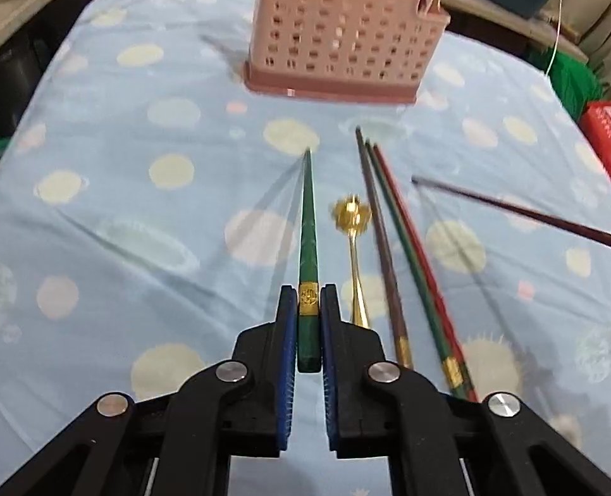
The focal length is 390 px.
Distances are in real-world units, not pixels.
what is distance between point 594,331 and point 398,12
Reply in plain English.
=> The vector from point 594,331 to point 398,12 has a length of 334 millimetres.
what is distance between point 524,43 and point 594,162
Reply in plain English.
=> The vector from point 524,43 to point 594,162 has a length of 563 millimetres.
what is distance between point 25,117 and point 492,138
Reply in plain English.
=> The vector from point 25,117 to point 492,138 has a length of 486 millimetres.
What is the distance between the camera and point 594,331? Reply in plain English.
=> Point 594,331 lies at roughly 267 millimetres from the camera.
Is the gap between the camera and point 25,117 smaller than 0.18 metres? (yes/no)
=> No.
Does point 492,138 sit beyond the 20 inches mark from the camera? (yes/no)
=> No.
